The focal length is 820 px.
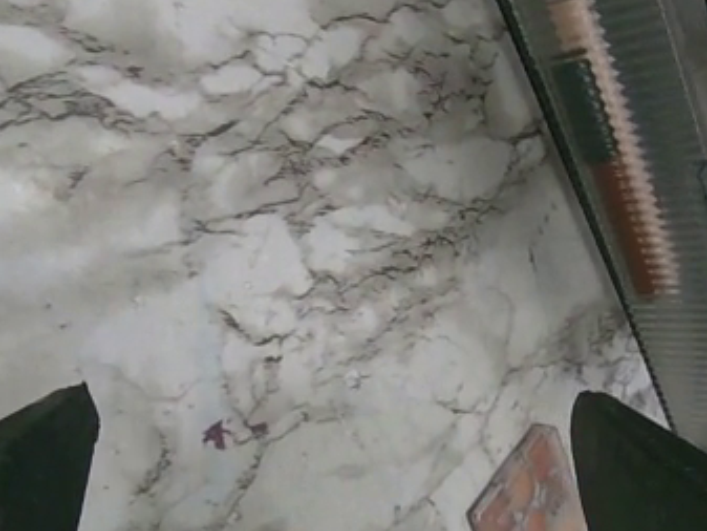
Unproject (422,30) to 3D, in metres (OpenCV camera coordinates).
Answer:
(0.028, -0.094, 0.333)

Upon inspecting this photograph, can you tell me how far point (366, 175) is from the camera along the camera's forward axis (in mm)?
304

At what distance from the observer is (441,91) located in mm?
341

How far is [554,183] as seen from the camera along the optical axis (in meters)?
0.41

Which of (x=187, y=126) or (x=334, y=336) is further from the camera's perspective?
(x=334, y=336)

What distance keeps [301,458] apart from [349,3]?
162mm

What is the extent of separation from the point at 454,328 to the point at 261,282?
10.6cm

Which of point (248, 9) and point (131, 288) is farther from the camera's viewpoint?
point (248, 9)

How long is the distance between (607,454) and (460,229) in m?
0.22

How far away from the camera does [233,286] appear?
25.6 centimetres

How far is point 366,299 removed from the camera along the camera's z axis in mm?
301

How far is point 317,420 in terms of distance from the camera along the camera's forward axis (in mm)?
279

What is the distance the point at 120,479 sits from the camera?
0.22 meters

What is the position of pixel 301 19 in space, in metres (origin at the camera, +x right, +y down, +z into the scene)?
(-0.018, -0.083, 0.283)

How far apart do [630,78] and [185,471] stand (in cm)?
18.7

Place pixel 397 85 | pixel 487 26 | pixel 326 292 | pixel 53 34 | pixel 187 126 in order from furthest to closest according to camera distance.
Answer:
1. pixel 487 26
2. pixel 397 85
3. pixel 326 292
4. pixel 187 126
5. pixel 53 34

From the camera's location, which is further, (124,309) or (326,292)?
(326,292)

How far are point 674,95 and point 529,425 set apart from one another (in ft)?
0.57

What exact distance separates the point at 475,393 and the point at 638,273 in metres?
0.08

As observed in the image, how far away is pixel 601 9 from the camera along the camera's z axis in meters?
0.26

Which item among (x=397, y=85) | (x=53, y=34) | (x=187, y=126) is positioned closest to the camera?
(x=53, y=34)

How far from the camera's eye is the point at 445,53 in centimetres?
34.3

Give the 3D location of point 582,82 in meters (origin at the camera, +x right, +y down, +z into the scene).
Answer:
(0.077, -0.061, 0.278)
